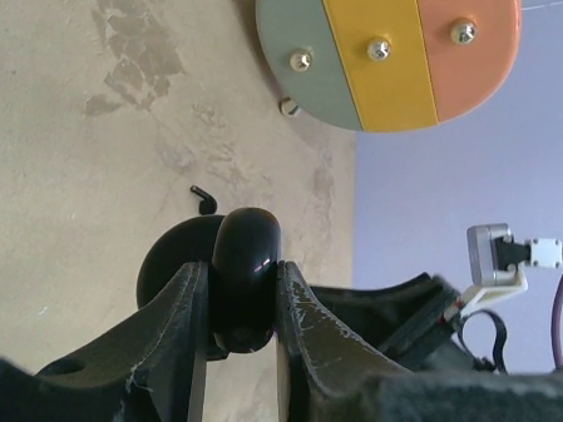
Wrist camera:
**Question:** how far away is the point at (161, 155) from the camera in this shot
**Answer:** The image puts the point at (161, 155) at a depth of 14.8 inches.

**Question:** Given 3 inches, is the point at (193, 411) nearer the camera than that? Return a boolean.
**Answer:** false

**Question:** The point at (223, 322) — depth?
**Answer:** The point at (223, 322) appears at a camera distance of 5.5 inches.

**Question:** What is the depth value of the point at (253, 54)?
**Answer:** In camera coordinates, the point at (253, 54) has a depth of 20.2 inches.

